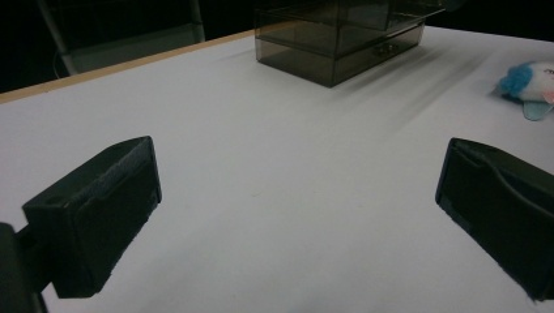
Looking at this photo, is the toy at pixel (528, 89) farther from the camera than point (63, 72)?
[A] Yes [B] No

B

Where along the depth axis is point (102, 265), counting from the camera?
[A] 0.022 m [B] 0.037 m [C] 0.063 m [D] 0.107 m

C

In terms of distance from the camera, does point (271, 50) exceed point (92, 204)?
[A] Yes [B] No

A

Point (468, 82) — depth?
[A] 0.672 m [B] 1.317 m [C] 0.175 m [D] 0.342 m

D

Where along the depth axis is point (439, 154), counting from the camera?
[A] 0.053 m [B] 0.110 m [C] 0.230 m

C

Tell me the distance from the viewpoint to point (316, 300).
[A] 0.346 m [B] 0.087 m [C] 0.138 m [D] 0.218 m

C

